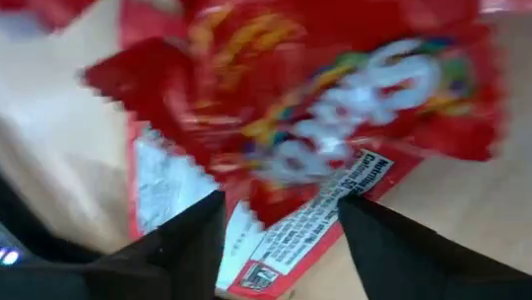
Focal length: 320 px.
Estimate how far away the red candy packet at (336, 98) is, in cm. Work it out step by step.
Real span ~ 9.0 cm
Edge pixels: (113, 98), (499, 98)
Span in the image = 499 - 113 = 386 px
Distance = focal length * real span / span in the image = 320 * 9.0 / 386 = 7.5 cm
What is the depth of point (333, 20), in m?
0.066
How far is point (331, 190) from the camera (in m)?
0.101
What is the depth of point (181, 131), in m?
0.089
